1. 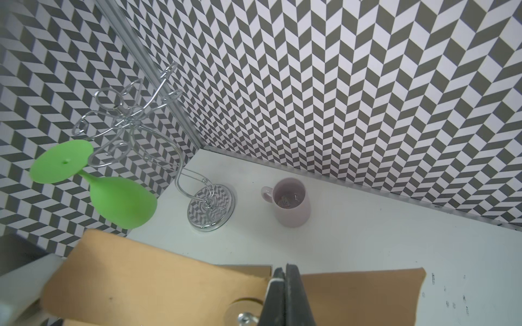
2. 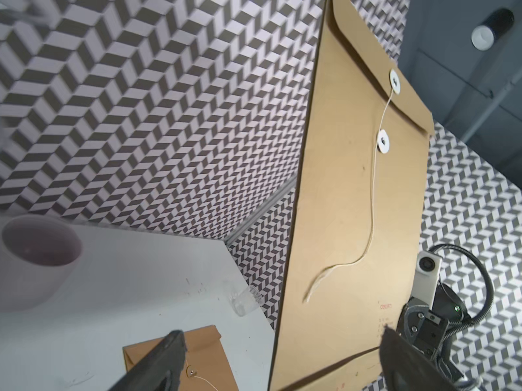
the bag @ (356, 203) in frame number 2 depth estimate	19.0 cm
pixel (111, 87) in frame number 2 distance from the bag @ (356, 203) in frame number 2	43.2 cm
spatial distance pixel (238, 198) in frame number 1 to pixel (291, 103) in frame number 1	31.4 cm
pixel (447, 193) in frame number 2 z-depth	71.3 cm
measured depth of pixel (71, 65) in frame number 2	34.6 cm
